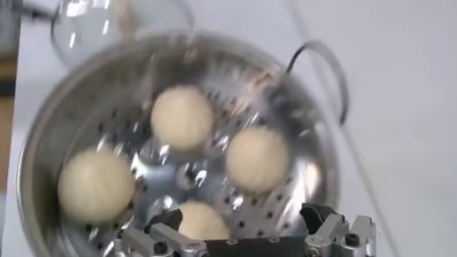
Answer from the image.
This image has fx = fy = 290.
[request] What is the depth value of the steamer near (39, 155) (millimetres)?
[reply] about 272 mm
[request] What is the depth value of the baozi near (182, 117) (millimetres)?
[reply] about 329 mm
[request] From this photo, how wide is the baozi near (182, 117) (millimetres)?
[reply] about 72 mm
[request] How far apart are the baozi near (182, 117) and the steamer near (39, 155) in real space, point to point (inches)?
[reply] about 5.7 in
